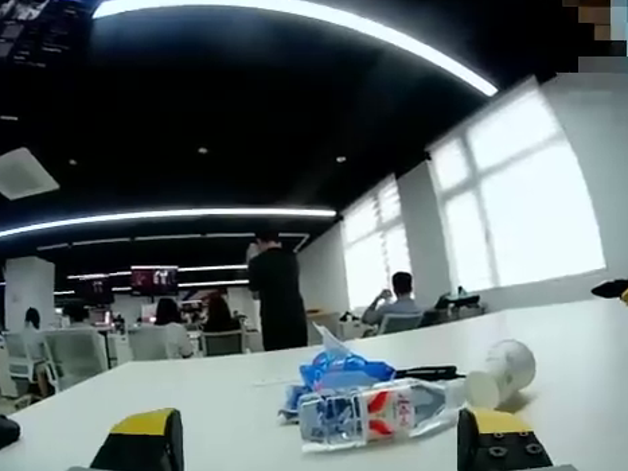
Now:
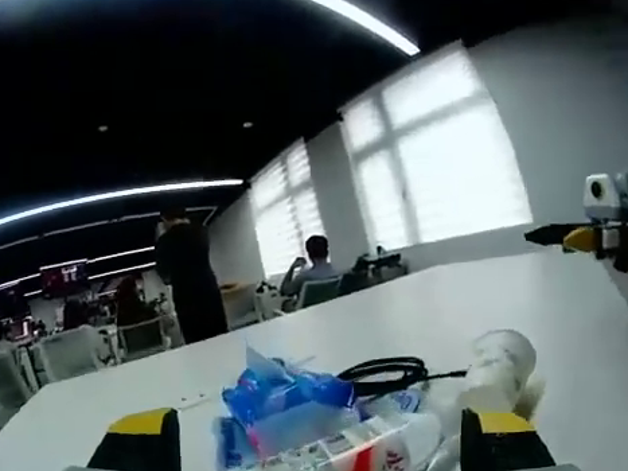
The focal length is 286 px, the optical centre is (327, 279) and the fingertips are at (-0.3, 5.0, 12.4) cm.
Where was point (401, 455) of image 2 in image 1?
[408, 399]
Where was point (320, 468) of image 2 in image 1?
[355, 398]
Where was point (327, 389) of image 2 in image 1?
[375, 367]
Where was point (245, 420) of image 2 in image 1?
[313, 379]
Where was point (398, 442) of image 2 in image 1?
[408, 390]
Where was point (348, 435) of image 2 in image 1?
[378, 385]
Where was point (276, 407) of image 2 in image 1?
[337, 368]
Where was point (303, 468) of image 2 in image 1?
[345, 395]
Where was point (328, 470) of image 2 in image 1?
[359, 400]
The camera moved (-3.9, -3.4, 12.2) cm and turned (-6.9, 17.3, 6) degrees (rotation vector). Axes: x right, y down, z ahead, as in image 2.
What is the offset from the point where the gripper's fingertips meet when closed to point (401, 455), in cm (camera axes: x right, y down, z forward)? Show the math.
In image 1: (408, 399)
Lens distortion: too large to triangulate
Estimated depth ≈ 15.8 cm
Right of the camera ≈ 4.9 cm
Down from the camera ≈ 11.6 cm
From the fingertips = (right, down, depth) - fingertips = (4.9, 11.6, 15.8) - (-0.3, 5.0, 12.4) = (5.2, 6.6, 3.4) cm
If I closed now, would that point be between the fingertips? no
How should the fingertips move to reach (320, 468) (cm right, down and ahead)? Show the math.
In image 1: (355, 398)
Lens distortion: too large to triangulate
Estimated depth ≈ 14.8 cm
Right of the camera ≈ -0.4 cm
Down from the camera ≈ 11.7 cm
From the fingertips = (right, down, depth) - fingertips = (-0.4, 11.7, 14.8) - (-0.3, 5.0, 12.4) = (-0.1, 6.7, 2.4) cm
If I closed now, would that point be between the fingertips? no
